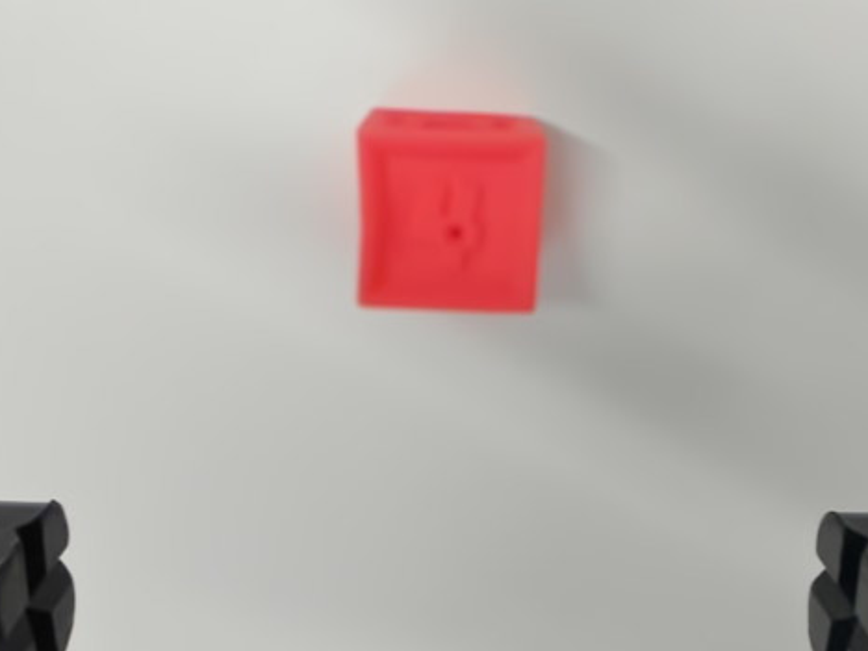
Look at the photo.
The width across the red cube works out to 5.1 centimetres.
